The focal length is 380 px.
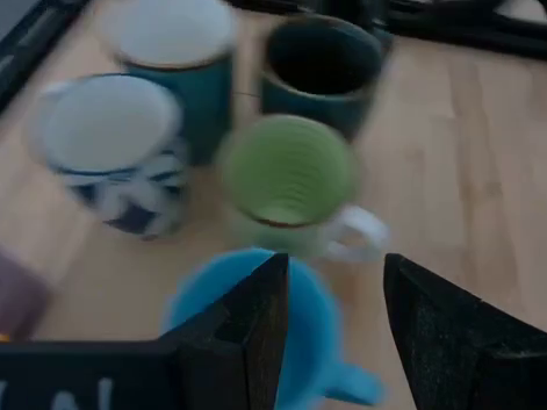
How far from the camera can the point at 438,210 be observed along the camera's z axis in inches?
15.37

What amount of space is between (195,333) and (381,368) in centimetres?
28.8

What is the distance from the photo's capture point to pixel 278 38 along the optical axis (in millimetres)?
293

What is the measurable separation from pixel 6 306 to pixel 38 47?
362 millimetres

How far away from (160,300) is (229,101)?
0.167 metres

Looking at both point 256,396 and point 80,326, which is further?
point 80,326

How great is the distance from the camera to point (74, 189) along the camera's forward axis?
0.243m

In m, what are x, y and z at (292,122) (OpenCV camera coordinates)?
(0.013, -0.056, 0.258)

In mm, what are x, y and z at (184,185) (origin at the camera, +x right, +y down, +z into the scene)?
(-67, -15, 295)

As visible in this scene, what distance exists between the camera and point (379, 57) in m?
0.277

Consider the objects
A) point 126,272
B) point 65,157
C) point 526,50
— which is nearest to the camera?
point 65,157

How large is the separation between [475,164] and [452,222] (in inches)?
3.72

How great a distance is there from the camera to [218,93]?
29.6 centimetres

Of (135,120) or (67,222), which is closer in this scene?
(135,120)

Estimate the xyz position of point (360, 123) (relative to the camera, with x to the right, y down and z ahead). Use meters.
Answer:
(0.068, -0.064, 0.289)

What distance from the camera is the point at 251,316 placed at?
6.9 centimetres

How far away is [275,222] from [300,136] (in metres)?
0.080

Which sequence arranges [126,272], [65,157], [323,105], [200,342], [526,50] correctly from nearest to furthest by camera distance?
[200,342] < [65,157] < [323,105] < [126,272] < [526,50]

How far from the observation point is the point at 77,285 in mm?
288

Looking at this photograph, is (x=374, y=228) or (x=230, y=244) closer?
(x=374, y=228)

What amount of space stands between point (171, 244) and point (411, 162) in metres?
0.280

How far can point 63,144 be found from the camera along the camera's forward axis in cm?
22.6

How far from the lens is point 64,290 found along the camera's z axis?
0.286 metres
